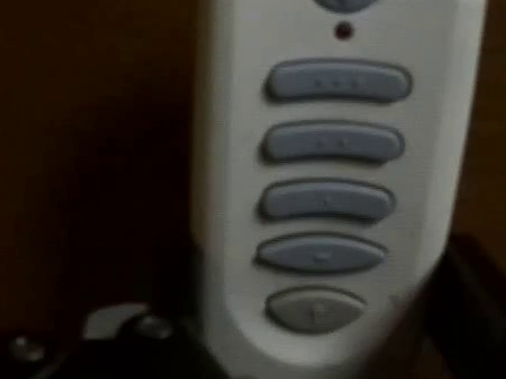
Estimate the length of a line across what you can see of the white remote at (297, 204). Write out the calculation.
True size ≈ 4.6 cm
Edge pixels: (191, 193), (451, 222)
Size in pixels = √((451 - 191)² + (222 - 193)²) = 262 px
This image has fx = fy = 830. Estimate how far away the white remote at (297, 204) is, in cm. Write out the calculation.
Depth = focal length × true size / size in pixels = 830 × 4.6 / 262 = 14.6 cm
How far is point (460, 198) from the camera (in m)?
0.19
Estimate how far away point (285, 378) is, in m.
0.15
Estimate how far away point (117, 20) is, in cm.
18.2
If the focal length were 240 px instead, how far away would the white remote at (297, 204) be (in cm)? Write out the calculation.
Depth = focal length × true size / size in pixels = 240 × 4.6 / 262 = 4.2 cm
